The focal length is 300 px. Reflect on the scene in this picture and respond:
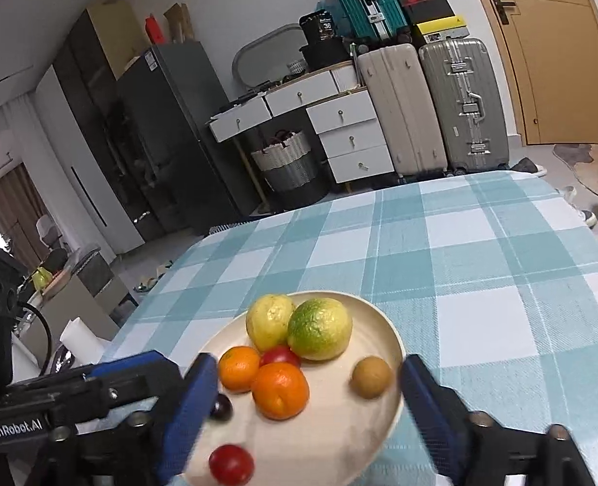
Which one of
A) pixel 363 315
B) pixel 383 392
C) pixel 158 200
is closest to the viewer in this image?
pixel 383 392

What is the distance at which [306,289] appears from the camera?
1.182 feet

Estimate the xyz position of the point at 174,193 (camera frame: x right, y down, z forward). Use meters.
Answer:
(-1.043, -0.441, 2.331)

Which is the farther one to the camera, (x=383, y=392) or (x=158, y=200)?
(x=158, y=200)

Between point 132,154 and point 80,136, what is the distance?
85.0cm

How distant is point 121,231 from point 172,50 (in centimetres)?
212.8

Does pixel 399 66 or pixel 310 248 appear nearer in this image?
pixel 310 248

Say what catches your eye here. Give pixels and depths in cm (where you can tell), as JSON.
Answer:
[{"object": "dark plum", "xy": [221, 407]}, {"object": "cream plate", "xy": [387, 333], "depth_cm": 21.8}, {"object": "brown kiwi", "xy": [371, 377], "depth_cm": 18.9}]

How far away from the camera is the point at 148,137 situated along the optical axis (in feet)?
6.818

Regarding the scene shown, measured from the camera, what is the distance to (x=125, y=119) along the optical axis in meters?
2.183

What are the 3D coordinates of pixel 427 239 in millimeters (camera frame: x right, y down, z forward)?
(159, -8, 347)

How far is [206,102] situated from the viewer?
200.4 cm

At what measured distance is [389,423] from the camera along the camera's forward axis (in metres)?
0.157

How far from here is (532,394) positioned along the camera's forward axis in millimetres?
138

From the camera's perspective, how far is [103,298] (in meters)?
1.481

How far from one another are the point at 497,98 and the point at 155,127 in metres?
2.280

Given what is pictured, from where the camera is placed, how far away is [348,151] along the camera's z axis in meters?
1.718

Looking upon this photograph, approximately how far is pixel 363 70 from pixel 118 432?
1705mm
